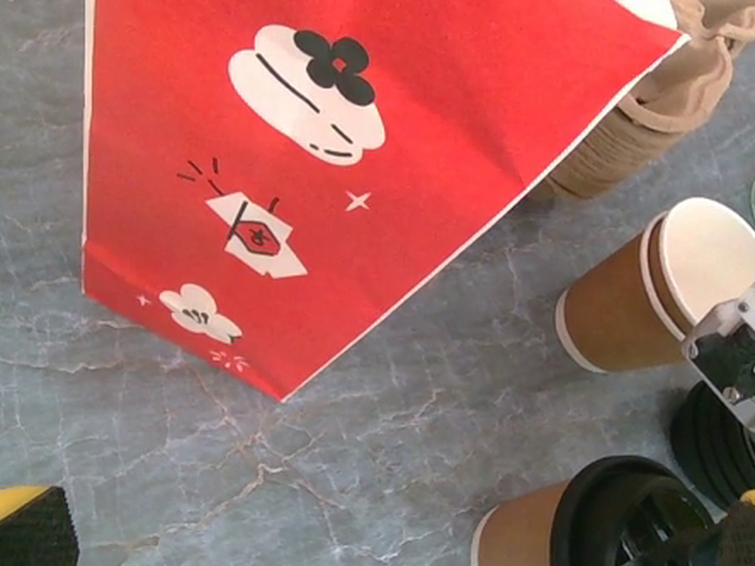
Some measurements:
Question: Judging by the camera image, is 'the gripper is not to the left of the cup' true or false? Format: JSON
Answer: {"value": "false"}

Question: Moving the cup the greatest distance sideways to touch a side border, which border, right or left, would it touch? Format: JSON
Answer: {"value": "left"}

